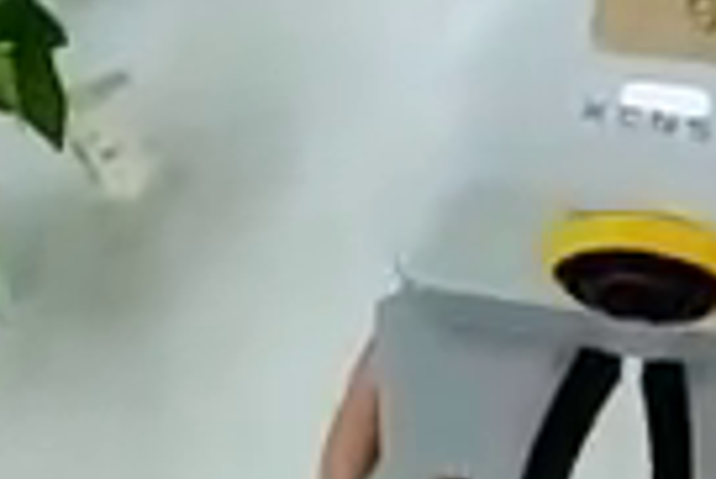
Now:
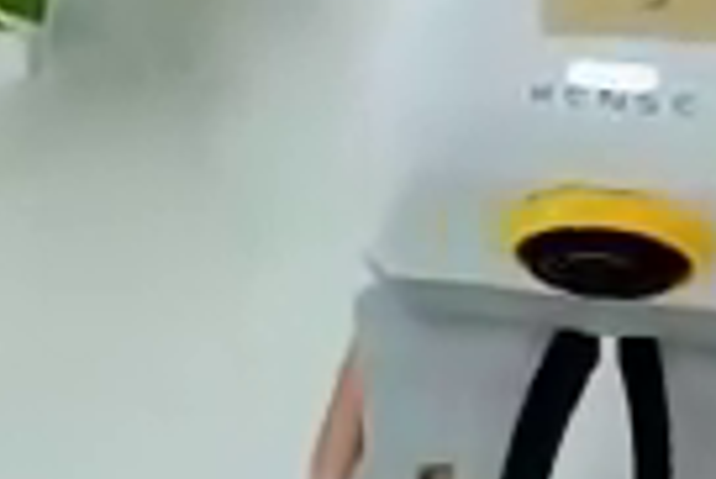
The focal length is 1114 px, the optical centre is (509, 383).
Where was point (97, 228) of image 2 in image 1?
out of view
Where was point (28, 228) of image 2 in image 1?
out of view
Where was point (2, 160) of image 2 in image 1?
out of view
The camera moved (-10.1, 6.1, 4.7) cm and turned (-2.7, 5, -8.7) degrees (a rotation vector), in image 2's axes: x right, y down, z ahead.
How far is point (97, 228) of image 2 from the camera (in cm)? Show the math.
Same point in image 1: out of view, so can't triangulate
Depth by eye ≈ 46.6 cm
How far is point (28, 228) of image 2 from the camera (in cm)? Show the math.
Same point in image 1: out of view, so can't triangulate
Depth by eye ≈ 47.6 cm
